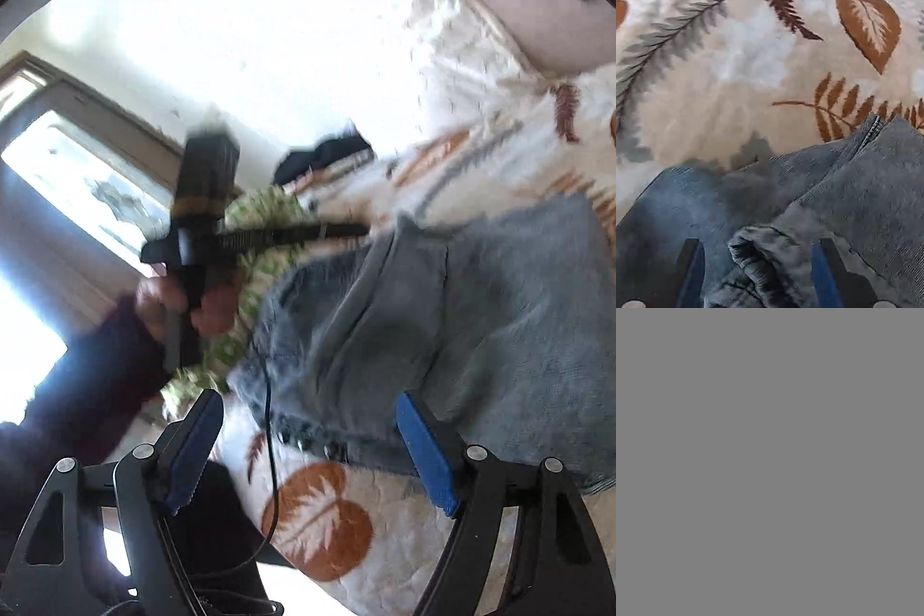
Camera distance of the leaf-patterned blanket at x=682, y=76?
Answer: 27.3 centimeters.
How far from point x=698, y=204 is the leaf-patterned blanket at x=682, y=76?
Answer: 14.3 centimeters.
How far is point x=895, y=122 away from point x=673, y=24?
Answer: 24.1 centimeters.
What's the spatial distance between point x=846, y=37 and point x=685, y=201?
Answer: 28.3 centimeters.
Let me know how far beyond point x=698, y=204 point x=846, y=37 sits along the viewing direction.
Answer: 18.3 centimeters.
